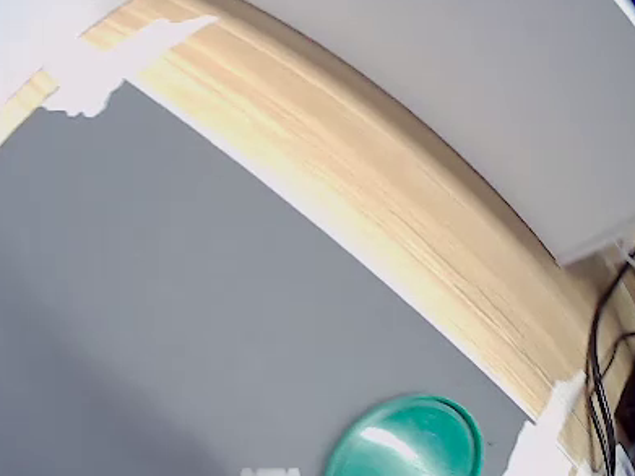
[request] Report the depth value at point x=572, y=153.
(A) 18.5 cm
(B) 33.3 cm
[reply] A
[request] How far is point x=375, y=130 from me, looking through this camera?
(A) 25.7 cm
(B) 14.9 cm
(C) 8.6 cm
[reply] A
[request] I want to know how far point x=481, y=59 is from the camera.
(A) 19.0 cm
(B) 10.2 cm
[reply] A
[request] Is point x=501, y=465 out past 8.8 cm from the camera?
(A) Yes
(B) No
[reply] A
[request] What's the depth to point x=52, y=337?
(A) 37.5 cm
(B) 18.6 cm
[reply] B
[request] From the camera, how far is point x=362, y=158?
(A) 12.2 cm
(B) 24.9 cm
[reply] B
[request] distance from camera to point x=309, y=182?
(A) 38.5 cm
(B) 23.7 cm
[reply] B
